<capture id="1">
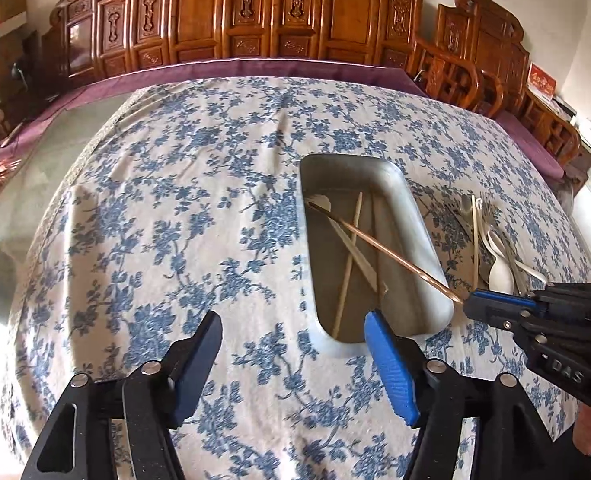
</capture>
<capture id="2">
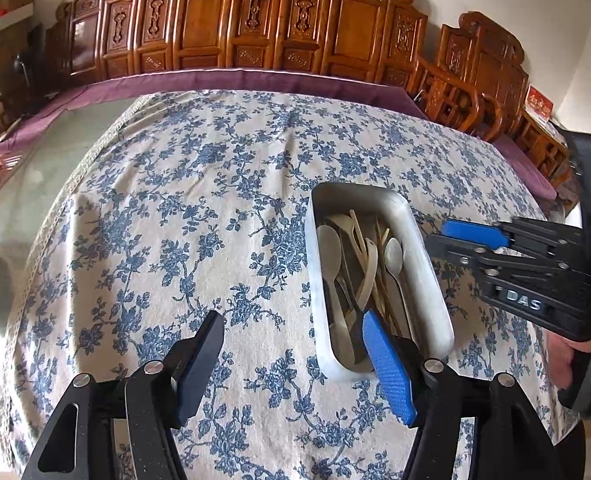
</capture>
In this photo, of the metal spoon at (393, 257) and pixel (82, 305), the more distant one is the metal spoon at (393, 257).
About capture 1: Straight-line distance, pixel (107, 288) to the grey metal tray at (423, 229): 33.2 centimeters.
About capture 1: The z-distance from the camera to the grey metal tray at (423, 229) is 24.0 centimeters.
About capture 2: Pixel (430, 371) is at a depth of 7.3 centimeters.
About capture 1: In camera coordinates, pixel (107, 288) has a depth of 22.9 centimeters.
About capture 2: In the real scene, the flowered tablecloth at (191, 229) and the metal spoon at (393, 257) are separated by 23.9 centimeters, point to point.
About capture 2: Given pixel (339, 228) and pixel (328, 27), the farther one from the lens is pixel (328, 27).
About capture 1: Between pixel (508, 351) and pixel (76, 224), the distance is 55.6 centimeters.
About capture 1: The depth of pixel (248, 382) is 19.6 centimeters.
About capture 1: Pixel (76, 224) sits 25.8 centimeters from the camera.
